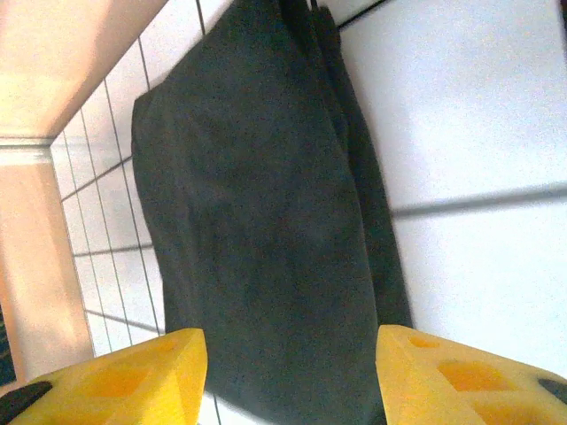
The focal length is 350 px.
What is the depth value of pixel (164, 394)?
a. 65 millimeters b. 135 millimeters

a. 65 millimeters

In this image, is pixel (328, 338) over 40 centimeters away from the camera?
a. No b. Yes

a. No

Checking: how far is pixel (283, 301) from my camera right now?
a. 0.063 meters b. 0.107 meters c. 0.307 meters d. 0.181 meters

d. 0.181 meters

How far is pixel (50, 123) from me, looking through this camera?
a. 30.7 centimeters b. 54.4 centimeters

b. 54.4 centimeters

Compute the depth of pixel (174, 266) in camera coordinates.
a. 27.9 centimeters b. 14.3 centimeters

a. 27.9 centimeters

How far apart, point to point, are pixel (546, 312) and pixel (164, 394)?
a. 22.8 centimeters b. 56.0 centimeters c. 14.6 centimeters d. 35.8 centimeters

c. 14.6 centimeters

